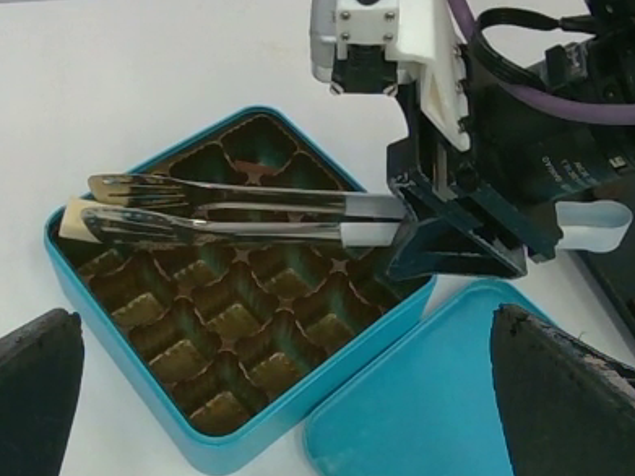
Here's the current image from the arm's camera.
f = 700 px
Is the distance from the camera to pixel (265,369) smaller than the distance from the camera to pixel (611,174)? Yes or no?
Answer: No
Is the distance from the camera to pixel (340,393) smaller than the distance from the camera to pixel (349,228)? Yes or no?
Answer: No
Is the distance from the camera to pixel (583,218) smaller than the distance from the camera to pixel (184,156)? Yes or no?
Answer: Yes
dist pixel (583,218) to pixel (349,228) (inches)?
Answer: 4.5in
is the camera less than 25in away from pixel (535,205)
Yes or no?
Answer: Yes
